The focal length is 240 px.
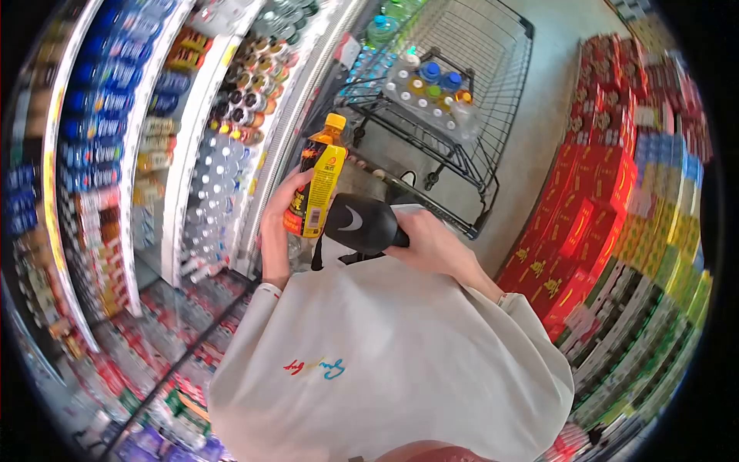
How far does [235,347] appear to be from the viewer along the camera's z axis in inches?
9.76

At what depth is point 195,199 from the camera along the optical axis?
95.3 cm

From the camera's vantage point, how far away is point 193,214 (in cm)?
97.4

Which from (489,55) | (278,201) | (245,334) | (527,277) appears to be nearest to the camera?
(245,334)

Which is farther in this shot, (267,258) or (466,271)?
(267,258)

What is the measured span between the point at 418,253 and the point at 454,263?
51 millimetres

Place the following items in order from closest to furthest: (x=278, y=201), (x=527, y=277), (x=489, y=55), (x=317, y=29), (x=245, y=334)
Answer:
(x=245, y=334) < (x=278, y=201) < (x=489, y=55) < (x=317, y=29) < (x=527, y=277)

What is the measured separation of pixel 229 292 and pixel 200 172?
65.6 centimetres

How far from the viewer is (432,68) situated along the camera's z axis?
2.135 feet

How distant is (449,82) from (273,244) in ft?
2.58

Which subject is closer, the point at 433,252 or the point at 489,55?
the point at 433,252

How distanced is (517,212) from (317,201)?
1.51m

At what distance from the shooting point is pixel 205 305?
1.16 meters

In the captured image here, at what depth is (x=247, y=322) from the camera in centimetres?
29.3

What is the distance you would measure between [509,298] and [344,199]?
0.32 metres

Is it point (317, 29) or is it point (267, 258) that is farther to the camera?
point (317, 29)

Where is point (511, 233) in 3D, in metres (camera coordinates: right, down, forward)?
(1.049, 0.113, 1.371)

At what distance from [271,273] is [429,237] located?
0.911 feet

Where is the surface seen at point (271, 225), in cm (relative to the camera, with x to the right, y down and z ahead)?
(-14.8, 1.5, 38.8)

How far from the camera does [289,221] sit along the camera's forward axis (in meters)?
0.36

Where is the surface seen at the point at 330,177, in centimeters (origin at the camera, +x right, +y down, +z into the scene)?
(-4.1, -5.9, 34.9)

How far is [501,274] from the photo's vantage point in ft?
4.46

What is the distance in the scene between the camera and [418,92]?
0.76 meters
